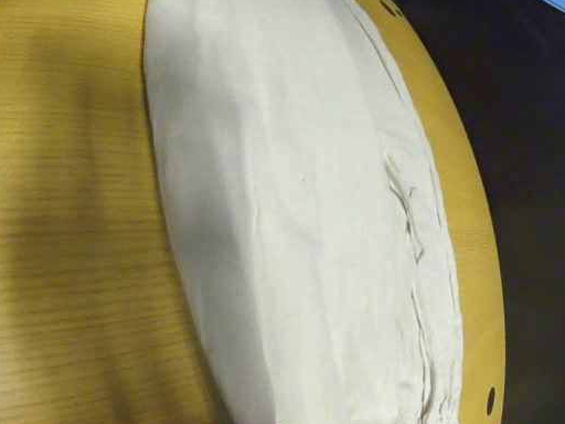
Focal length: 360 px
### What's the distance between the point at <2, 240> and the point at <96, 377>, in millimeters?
~67 mm.

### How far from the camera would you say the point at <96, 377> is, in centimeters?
~10.4 cm.

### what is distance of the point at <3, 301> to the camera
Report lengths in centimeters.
~9.0 cm.

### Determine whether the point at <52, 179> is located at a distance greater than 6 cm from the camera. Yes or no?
Yes.

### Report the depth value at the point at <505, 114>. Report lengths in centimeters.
~59.6 cm.

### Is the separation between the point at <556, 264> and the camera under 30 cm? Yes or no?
No.

